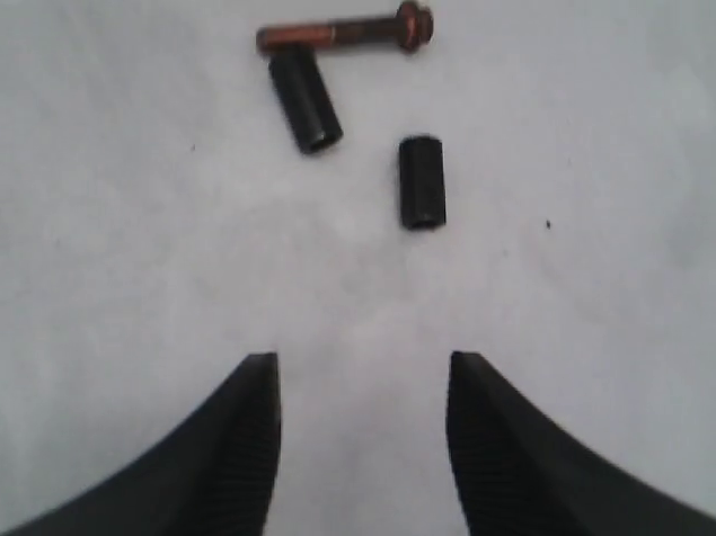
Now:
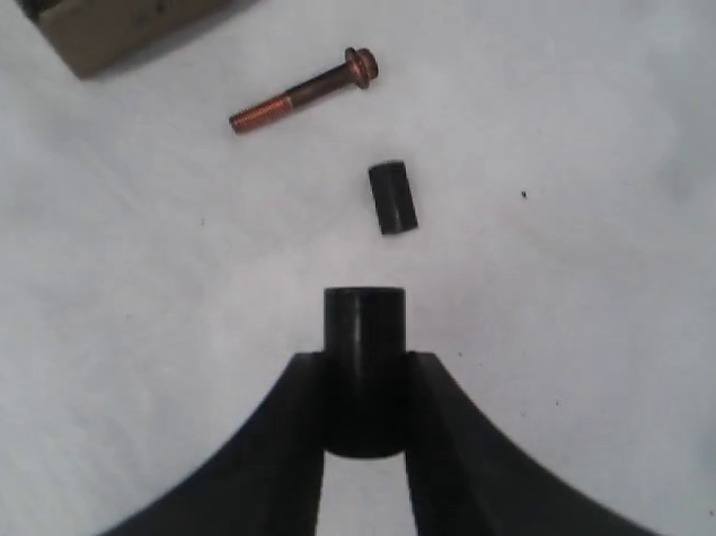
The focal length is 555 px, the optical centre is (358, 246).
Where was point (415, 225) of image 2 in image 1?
[441, 222]
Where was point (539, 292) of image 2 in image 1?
[549, 335]
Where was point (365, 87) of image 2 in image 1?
[412, 51]
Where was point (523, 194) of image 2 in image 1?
[547, 223]
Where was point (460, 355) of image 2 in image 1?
hidden
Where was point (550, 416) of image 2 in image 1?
hidden
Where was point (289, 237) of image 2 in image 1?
[294, 194]
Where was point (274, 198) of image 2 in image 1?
[286, 143]
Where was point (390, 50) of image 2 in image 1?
[442, 29]
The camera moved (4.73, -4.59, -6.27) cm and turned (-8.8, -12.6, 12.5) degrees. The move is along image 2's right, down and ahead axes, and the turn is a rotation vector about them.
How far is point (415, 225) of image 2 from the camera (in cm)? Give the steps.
Same point in image 1: (441, 222)
Lens distortion: small
Corrected for the turn = (441, 222) rotated by (8.8, 12.6, -12.5) degrees = (557, 99)
Parallax in x = 557 - 415 = 142 px
Pixels from centre = 557 - 358 = 199 px
Depth = (focal length * move right - pixels from centre * move ahead) / parallax = (555 * 4.73 - 199 * (-6.27)) / 142 = (2625.15 - (-1247.73)) / 142 = 3872.88 / 142 = 27.3 cm
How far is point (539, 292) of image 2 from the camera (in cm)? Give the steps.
Same point in image 1: (549, 335)
Lens distortion: small
Corrected for the turn = (549, 335) rotated by (8.8, 12.6, -12.5) degrees = (704, 192)
Parallax in x = 704 - 539 = 165 px
Pixels from centre = 704 - 358 = 346 px
Depth = (focal length * move right - pixels from centre * move ahead) / parallax = (555 * 4.73 - 346 * (-6.27)) / 165 = (2625.15 - (-2169.42)) / 165 = 4794.57 / 165 = 29.1 cm
